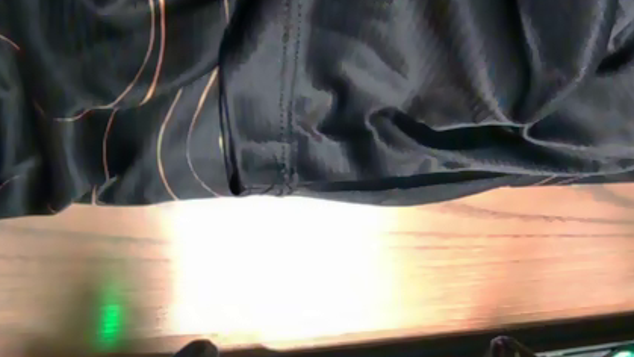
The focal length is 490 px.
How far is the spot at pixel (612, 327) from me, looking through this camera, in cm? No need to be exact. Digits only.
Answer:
35
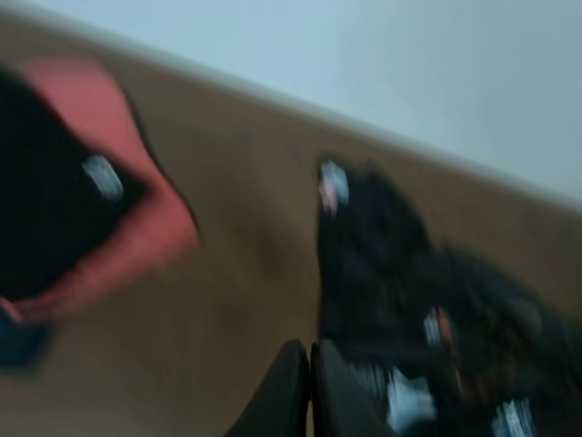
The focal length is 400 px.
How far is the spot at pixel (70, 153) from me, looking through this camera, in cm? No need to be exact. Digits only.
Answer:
40
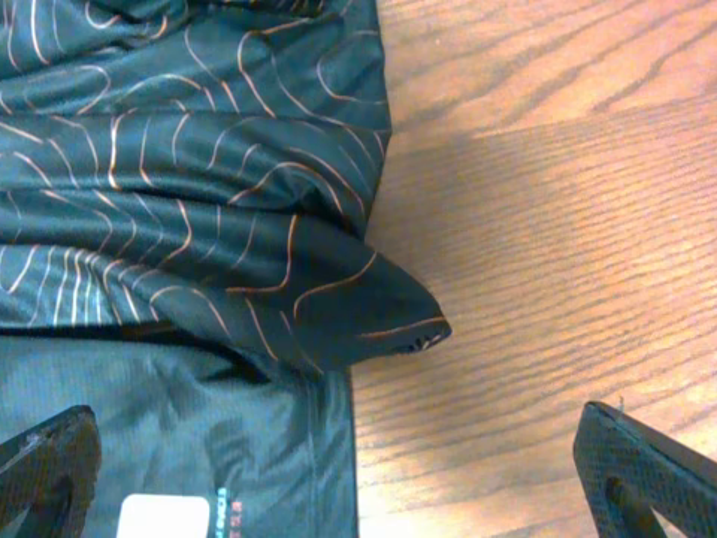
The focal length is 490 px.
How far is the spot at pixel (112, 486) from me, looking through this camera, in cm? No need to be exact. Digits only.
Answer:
20
